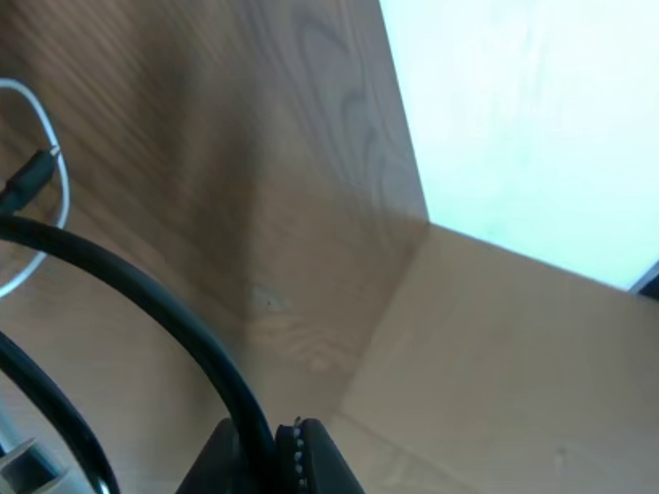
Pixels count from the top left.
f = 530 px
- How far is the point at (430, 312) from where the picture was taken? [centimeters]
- The depth is 101.7 centimeters.
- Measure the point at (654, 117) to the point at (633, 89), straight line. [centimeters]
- They're about 4.3 centimeters apart.
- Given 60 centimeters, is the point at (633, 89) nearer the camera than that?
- yes
